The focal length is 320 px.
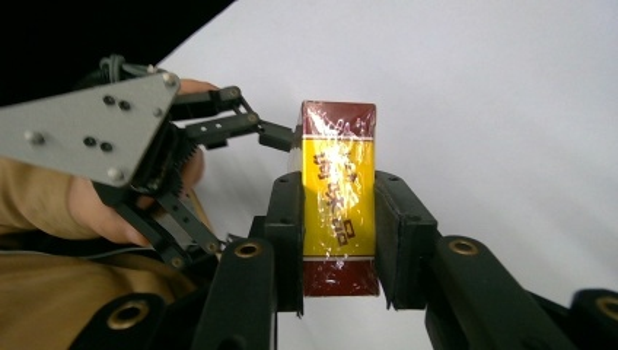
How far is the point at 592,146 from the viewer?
240 mm

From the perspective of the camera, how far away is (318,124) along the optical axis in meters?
0.102

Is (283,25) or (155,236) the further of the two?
(283,25)

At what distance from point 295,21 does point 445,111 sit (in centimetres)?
22.5

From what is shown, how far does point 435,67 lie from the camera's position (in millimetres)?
310

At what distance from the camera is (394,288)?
80 mm

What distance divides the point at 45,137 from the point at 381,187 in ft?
0.494

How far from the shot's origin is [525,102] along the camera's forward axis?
26.8cm

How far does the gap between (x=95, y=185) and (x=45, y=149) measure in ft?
0.160

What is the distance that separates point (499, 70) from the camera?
28.7 centimetres

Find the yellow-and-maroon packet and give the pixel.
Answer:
(338, 197)

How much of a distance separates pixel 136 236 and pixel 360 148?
16.6cm

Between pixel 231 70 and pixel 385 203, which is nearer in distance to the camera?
pixel 385 203

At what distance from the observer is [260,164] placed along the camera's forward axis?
0.339m

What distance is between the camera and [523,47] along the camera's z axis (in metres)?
0.287

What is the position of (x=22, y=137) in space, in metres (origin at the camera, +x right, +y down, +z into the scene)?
(-0.125, -0.017, 0.138)

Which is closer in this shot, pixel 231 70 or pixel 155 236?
pixel 155 236

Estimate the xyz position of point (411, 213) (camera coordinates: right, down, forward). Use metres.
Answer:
(0.025, 0.009, 0.078)
